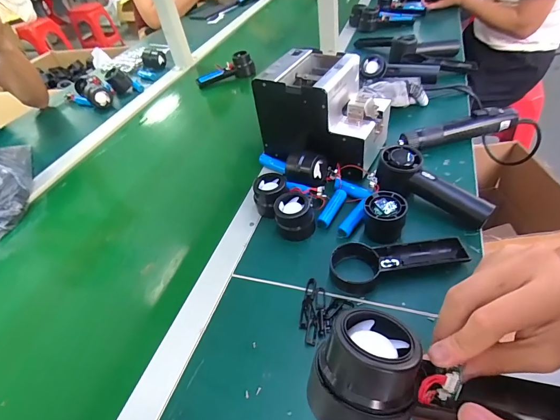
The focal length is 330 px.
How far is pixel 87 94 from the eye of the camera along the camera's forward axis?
0.844 m

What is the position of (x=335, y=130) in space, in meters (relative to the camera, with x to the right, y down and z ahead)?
(0.082, -0.116, 0.487)

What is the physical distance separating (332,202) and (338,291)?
137mm

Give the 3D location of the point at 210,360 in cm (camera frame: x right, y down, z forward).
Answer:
(-7.4, 16.1, 35.9)

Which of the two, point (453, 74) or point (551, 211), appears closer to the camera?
point (453, 74)

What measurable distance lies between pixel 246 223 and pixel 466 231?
11.94 inches

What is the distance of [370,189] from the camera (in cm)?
48.0

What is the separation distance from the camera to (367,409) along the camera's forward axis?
0.162 meters

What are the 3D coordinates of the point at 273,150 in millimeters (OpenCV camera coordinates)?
(-11, -101, 568)

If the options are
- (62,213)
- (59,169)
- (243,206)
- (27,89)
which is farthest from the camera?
(62,213)

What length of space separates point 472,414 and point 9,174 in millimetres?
744

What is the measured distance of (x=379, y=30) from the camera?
3.023ft

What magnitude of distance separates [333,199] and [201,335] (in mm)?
250

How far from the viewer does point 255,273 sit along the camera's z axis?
430 mm

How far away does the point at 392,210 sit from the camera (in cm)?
40.9

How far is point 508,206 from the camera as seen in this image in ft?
3.320

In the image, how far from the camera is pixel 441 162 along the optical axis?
1.719 ft

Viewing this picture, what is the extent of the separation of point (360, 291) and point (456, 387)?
0.211 m

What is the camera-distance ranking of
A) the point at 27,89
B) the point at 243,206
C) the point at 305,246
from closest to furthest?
the point at 305,246
the point at 243,206
the point at 27,89

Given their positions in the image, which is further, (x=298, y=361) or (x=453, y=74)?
(x=453, y=74)

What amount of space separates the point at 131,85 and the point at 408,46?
27.23 inches

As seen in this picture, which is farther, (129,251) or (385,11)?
(129,251)

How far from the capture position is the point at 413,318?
36.0 centimetres
